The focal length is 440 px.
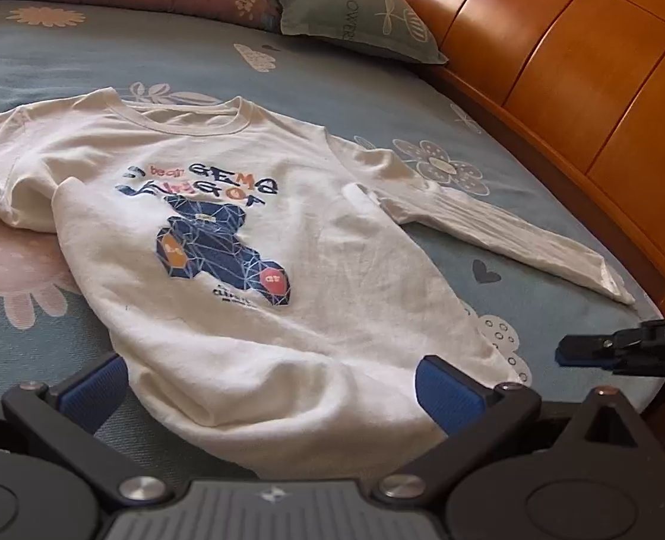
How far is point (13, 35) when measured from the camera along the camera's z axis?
0.47m

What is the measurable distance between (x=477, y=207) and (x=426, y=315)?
0.27 m

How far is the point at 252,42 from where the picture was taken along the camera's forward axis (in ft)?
2.53

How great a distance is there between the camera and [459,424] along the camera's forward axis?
0.378ft

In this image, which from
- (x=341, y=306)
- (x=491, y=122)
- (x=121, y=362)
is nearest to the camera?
(x=121, y=362)

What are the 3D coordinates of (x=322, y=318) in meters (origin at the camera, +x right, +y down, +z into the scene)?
(-0.007, 0.034, 0.308)

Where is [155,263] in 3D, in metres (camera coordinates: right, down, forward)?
(-0.102, -0.004, 0.243)

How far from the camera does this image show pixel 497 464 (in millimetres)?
66

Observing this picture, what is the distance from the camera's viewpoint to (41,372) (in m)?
0.20

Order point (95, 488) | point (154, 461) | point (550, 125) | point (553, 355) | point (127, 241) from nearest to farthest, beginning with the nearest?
1. point (95, 488)
2. point (154, 461)
3. point (127, 241)
4. point (553, 355)
5. point (550, 125)

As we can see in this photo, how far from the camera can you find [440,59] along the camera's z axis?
101.4 centimetres

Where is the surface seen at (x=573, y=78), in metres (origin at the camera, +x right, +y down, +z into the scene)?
(0.515, -0.385, 0.760)

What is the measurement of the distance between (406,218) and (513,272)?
0.484 feet

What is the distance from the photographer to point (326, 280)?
33.7 cm

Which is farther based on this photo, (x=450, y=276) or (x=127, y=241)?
(x=450, y=276)

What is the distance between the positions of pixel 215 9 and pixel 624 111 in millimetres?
870

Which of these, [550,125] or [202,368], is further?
[550,125]

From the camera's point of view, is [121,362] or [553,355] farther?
[553,355]

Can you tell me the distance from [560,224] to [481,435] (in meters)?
0.70

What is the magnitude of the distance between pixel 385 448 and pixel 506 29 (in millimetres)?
1015

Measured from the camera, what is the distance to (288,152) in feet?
1.52

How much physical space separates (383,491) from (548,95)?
0.96 m

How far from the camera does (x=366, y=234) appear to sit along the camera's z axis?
38.2 cm
